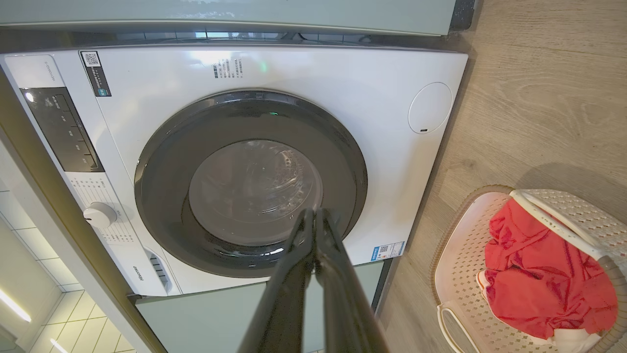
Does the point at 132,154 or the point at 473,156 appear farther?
the point at 473,156

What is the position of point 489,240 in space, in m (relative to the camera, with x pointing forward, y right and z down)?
(0.458, 0.344, 0.128)

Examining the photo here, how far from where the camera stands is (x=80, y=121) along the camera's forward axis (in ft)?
1.363

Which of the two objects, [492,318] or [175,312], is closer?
[492,318]

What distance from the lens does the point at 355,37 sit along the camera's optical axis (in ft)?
1.497

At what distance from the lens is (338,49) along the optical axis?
0.442 metres

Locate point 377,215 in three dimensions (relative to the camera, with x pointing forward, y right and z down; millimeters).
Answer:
(676, 186, 114)

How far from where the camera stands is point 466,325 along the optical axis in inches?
17.46

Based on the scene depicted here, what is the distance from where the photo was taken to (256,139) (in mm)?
476

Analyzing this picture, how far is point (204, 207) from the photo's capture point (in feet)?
1.826

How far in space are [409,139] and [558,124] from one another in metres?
0.259

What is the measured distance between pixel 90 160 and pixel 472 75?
2.661 feet

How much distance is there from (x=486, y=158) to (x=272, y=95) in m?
0.467

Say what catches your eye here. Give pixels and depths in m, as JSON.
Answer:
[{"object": "basket", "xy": [458, 265], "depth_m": 0.489}]

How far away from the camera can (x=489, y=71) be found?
489 millimetres

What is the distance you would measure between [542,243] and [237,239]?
60.4 cm

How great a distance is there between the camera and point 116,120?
42.5 cm
